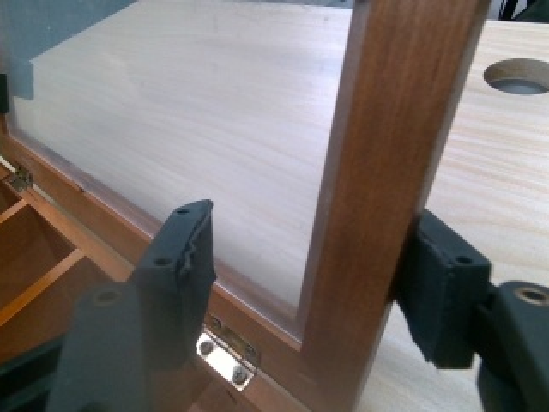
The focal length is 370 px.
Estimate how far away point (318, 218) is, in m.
0.084
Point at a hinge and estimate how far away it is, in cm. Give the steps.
Position in the image: (227, 352)
Edge pixels: (212, 366), (239, 336)
Size in the image = √((239 − 212)² + (366 − 336)²) = 40 px
True size ≈ 1.0 cm
Distance = focal length × true size ÷ size in the image = 370 × 1.0 ÷ 40 = 9.2 cm
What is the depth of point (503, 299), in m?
0.064
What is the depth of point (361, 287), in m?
0.080
